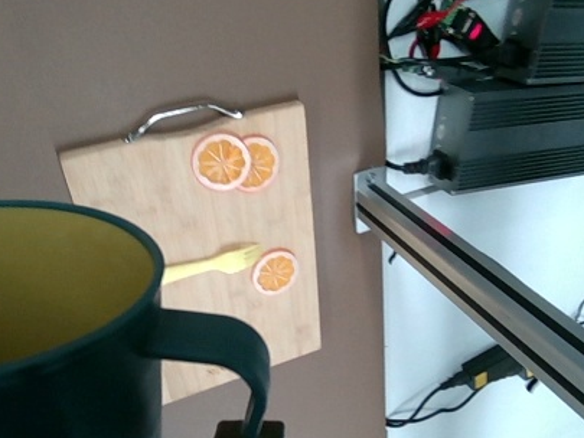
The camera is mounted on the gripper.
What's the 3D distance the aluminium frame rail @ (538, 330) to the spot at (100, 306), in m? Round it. 0.37
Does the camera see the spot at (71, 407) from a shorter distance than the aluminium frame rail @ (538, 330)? Yes
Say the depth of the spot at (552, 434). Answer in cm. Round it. 115
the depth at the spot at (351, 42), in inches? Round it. 23
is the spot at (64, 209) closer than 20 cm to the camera Yes
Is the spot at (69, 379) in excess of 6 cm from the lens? Yes
